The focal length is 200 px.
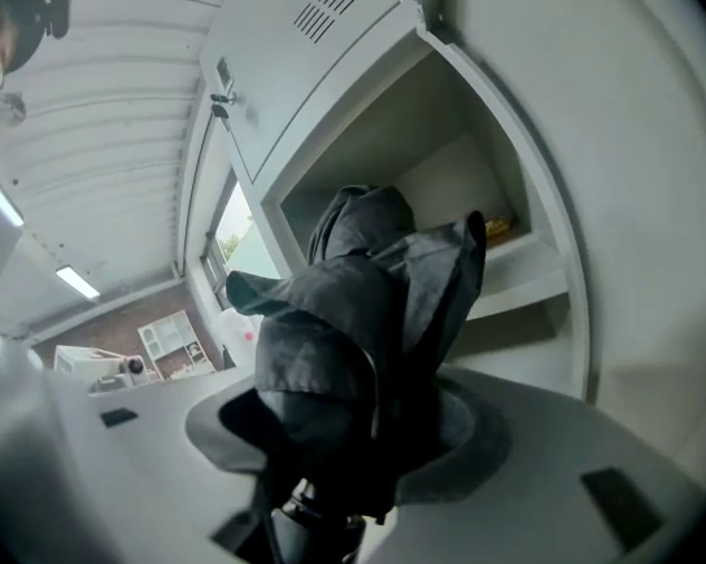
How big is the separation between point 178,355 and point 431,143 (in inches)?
203.92

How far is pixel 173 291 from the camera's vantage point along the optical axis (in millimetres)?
3333

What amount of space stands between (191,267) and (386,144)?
4.230m

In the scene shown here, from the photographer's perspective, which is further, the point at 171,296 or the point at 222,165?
the point at 171,296

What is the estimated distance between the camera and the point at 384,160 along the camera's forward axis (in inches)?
13.34

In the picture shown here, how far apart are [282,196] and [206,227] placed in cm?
306.9

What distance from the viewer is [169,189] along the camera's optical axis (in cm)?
158.6

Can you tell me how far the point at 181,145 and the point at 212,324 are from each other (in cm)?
324.5

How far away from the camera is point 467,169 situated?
387 millimetres

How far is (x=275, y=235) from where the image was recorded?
0.232 m

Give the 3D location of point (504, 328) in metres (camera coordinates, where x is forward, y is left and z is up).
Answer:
(0.394, -0.352, -0.114)

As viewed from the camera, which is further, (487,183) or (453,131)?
(487,183)

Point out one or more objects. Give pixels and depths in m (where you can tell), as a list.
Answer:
- inner shelf [521, 285]: 0.143 m
- open locker [449, 182]: 0.423 m
- folded black umbrella [347, 311]

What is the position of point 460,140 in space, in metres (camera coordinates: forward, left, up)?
(0.366, -0.260, 0.330)

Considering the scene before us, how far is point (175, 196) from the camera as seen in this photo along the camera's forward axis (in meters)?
1.749

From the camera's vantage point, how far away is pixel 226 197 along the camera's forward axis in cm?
182.7

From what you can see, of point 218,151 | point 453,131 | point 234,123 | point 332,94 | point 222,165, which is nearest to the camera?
point 332,94

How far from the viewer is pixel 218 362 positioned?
12.366ft
